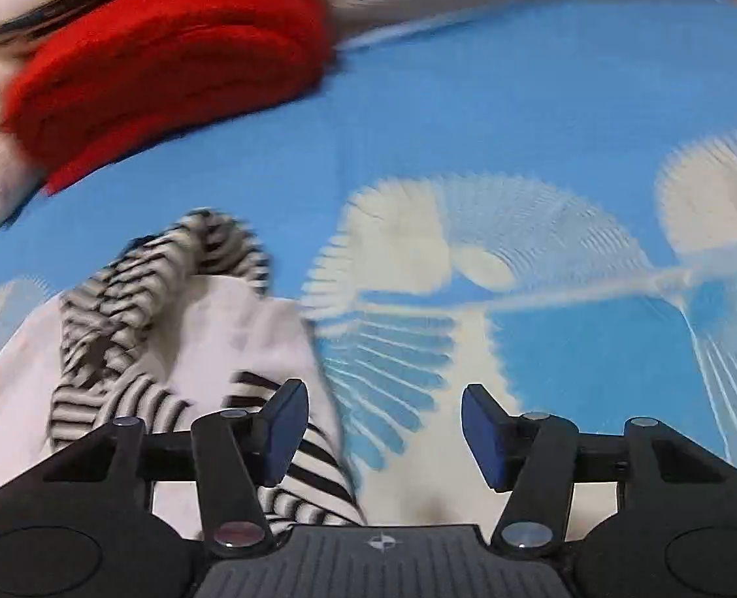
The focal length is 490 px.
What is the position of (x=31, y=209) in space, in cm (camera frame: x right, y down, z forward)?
(-60.7, -15.5, 71.5)

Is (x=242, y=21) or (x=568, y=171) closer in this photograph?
(x=568, y=171)

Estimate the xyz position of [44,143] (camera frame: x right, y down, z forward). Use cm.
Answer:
(-57.2, -26.5, 68.9)

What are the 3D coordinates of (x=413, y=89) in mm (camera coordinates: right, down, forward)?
(54, -258, 561)

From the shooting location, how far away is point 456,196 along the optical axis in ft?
1.306

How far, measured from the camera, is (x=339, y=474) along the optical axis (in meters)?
0.240

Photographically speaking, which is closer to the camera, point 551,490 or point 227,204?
point 551,490

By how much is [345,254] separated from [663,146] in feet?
0.993

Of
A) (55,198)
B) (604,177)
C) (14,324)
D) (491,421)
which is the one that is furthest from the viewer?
(55,198)

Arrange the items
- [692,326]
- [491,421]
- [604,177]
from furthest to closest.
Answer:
[604,177]
[692,326]
[491,421]

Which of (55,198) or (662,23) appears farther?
(55,198)

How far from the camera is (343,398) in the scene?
11.60 inches

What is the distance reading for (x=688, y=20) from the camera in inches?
21.17

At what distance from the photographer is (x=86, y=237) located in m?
0.562

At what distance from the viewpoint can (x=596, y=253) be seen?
0.316m

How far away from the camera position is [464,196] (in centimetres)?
39.5

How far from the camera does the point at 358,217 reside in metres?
0.414

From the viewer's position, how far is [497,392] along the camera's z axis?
0.270 metres

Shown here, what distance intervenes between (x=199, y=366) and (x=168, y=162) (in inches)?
16.95

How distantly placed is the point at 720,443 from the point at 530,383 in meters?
0.117

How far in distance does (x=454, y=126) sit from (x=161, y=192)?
1.196 feet

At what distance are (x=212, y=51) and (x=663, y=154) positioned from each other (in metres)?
0.582

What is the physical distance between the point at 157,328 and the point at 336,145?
0.935 feet
